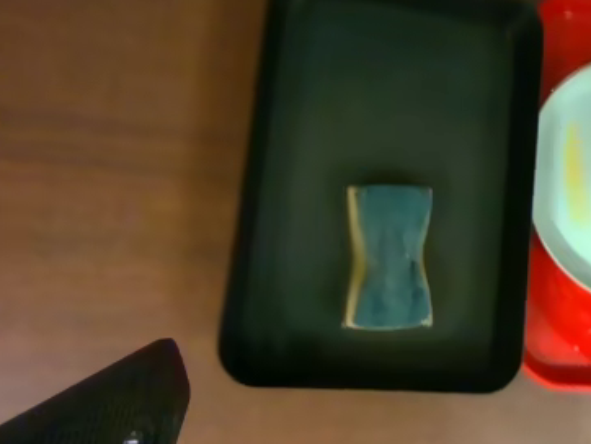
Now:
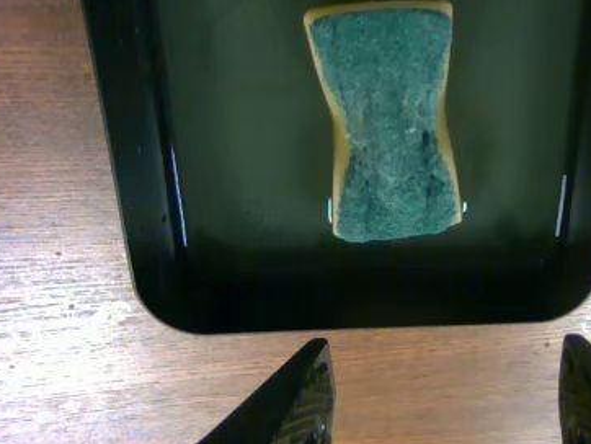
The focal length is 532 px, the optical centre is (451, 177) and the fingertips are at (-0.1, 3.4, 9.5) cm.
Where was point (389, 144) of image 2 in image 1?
[392, 264]
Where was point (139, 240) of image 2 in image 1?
[231, 308]
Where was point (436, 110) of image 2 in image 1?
[420, 247]
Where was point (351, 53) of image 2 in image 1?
[377, 206]
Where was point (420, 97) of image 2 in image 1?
[412, 237]
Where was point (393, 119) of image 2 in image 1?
[396, 248]
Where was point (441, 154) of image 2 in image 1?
[422, 274]
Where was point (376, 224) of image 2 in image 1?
[379, 316]
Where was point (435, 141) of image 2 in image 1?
[418, 266]
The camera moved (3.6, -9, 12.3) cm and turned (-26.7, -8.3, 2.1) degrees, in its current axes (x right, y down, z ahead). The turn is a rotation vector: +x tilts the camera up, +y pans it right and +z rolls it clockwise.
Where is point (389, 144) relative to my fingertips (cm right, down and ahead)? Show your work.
Match in image 1: (392, 264)
Lens distortion: small
Corrected for the turn = (392, 264) rotated by (26.7, 8.3, -2.1) degrees = (469, 11)
Disparity in y = 11 - 144 = -133 px
Pixels from centre = 11 - 177 = -166 px
Depth = (focal length * move down - pixels from centre * move ahead) / disparity = (532 * (-9) - (-166) * 12.3) / (-133) = (-4788 - (-2041.8)) / (-133) = -2746.2 / (-133) = 20.6 cm
Right of the camera = (x - centre x) * depth / focal length = (389 - 451) * 20.6 / 532 = -2.4 cm
Down from the camera = (y - centre y) * depth / focal length = (144 - 177) * 20.6 / 532 = -1.3 cm
Offset = (right, down, depth) - fingertips = (-2.4, -1.3, 20.6) - (-0.1, 3.4, 9.5) = (-2.3, -4.7, 11.1) cm
Is that point where the fingertips would close? no
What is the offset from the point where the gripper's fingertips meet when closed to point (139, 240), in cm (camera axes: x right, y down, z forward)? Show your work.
Match in image 1: (231, 308)
Lens distortion: small
Corrected for the turn = (231, 308) rotated by (26.7, 8.3, -2.1) degrees = (319, 61)
Disparity in x = 319 - 139 = 180 px
Pixels from centre = 319 - 451 = -132 px
Depth = (focal length * move right - pixels from centre * move ahead) / disparity = (532 * 3.6 - (-132) * 12.3) / 180 = (1915.2 - (-1623.6)) / 180 = 3538.8 / 180 = 19.7 cm
Right of the camera: about -11.7 cm
Down from the camera: about 2.4 cm
Offset = (right, down, depth) - fingertips = (-11.7, 2.4, 19.7) - (-0.1, 3.4, 9.5) = (-11.6, -1.0, 10.2) cm
Is that point where the fingertips would close? no
